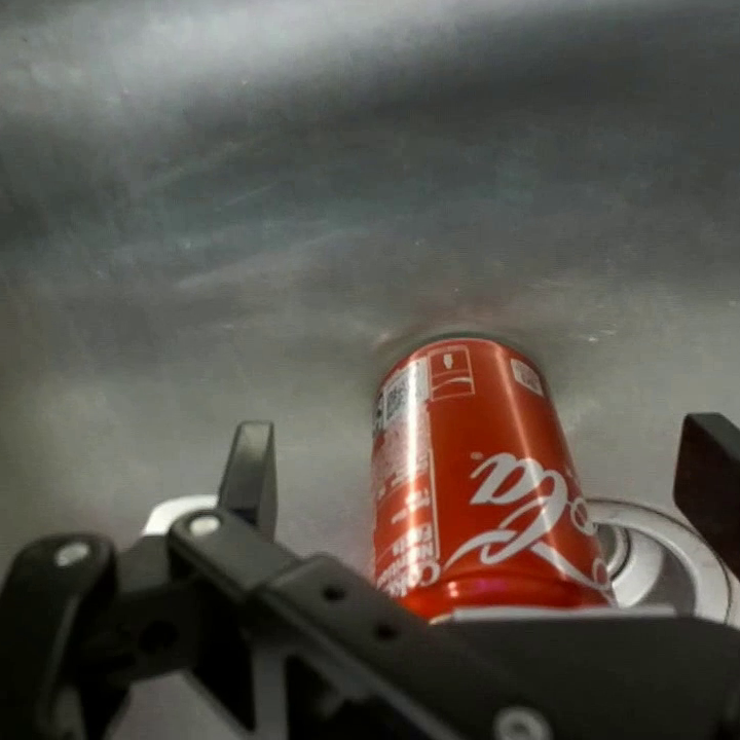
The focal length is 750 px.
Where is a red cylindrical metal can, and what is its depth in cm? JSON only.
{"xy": [485, 543], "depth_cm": 14.5}
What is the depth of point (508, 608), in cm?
12.5
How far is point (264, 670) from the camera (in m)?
0.097
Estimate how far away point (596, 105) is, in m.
0.185
